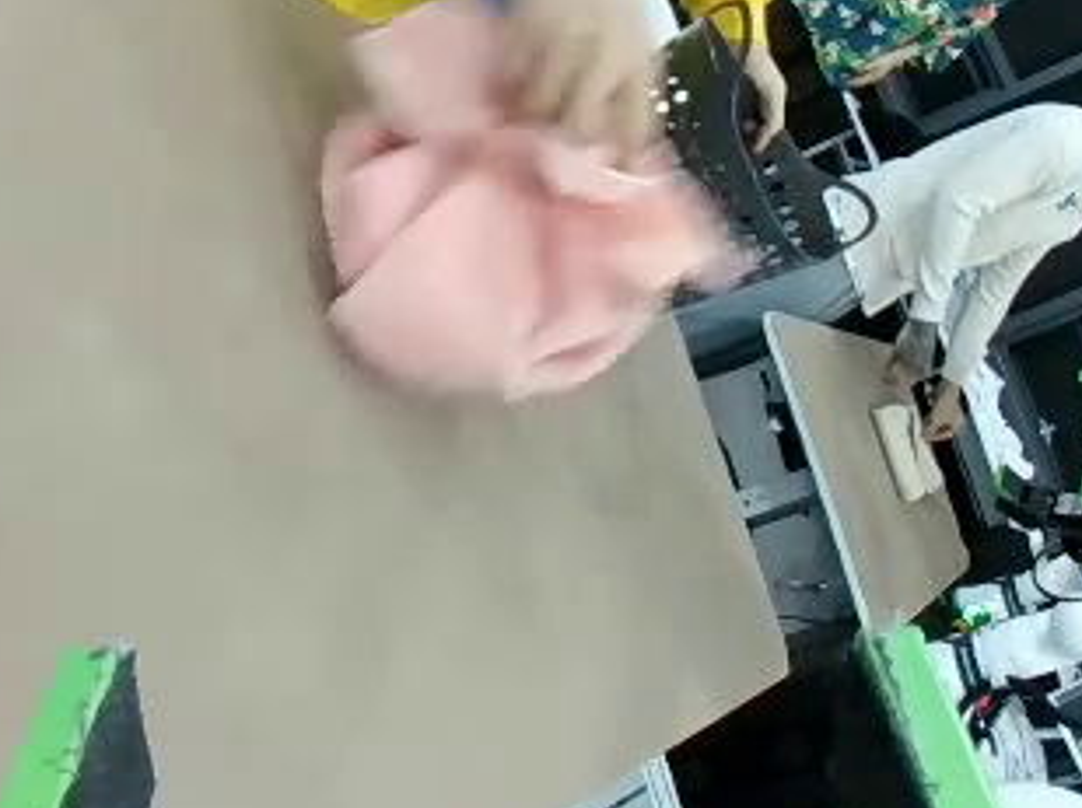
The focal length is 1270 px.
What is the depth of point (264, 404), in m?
0.665
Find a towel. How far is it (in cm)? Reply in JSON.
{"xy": [509, 260], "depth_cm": 74.1}
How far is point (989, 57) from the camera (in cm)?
336.8
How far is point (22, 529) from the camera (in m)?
0.493
